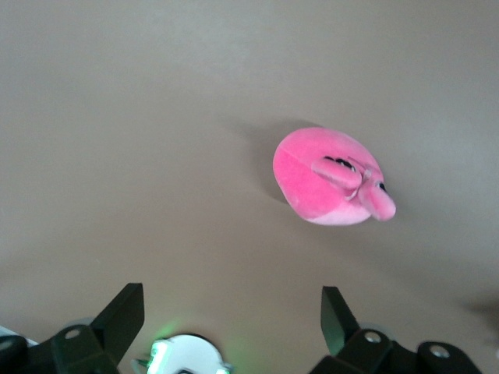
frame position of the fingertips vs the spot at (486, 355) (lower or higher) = higher
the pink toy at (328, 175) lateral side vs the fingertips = right
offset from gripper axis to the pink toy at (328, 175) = 4.1 inches to the right / 2.4 inches up
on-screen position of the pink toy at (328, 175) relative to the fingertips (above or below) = above
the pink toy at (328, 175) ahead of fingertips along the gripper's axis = 8.5 inches
